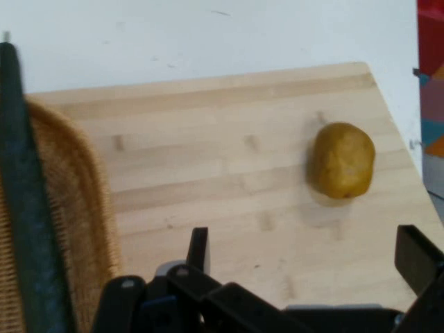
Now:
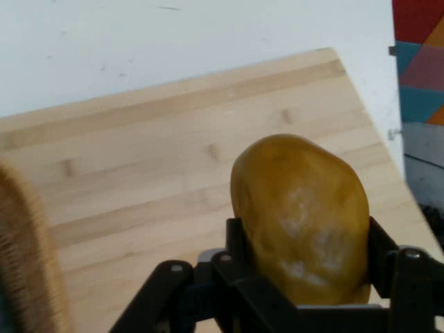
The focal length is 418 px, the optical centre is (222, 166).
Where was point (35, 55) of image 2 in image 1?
[91, 39]
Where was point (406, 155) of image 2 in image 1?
hidden
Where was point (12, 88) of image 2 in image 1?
[68, 66]
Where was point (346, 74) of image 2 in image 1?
[377, 86]
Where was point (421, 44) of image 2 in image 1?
[430, 77]
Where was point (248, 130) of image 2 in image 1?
[285, 126]
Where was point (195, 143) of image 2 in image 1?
[237, 132]
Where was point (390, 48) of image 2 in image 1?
[414, 70]
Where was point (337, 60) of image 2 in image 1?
[369, 74]
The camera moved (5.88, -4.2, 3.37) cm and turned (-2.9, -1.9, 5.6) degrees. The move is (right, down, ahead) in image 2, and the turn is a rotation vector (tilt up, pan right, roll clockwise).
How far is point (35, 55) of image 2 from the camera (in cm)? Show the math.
Same point in image 1: (91, 39)
Lens distortion: small
Corrected for the turn = (91, 39) rotated by (2.9, 1.9, -5.6) degrees = (91, 30)
Parallax in x = 91 - 35 = 56 px
Pixels from centre = 91 - 222 = -131 px
Depth = (focal length * move right - pixels from centre * move ahead) / parallax = (418 * 5.88 - (-131) * 3.37) / 56 = (2457.84 - (-441.47)) / 56 = 2899.31 / 56 = 51.8 cm
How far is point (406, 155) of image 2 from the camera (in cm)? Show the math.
Same point in image 1: hidden, so can't triangulate
Depth ≈ 117.4 cm
